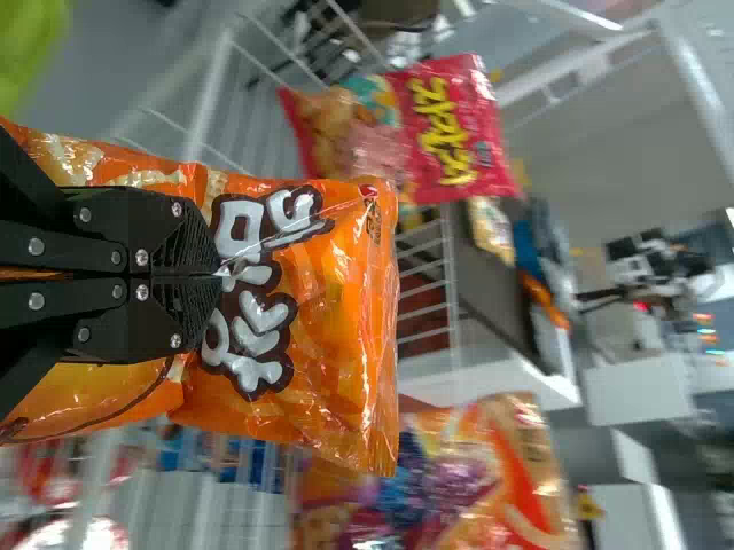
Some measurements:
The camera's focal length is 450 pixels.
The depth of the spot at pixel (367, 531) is 31.7 centimetres.
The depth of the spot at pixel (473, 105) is 49.8 centimetres.
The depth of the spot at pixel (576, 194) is 202.1 centimetres.
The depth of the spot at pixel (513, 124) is 179.9 centimetres.
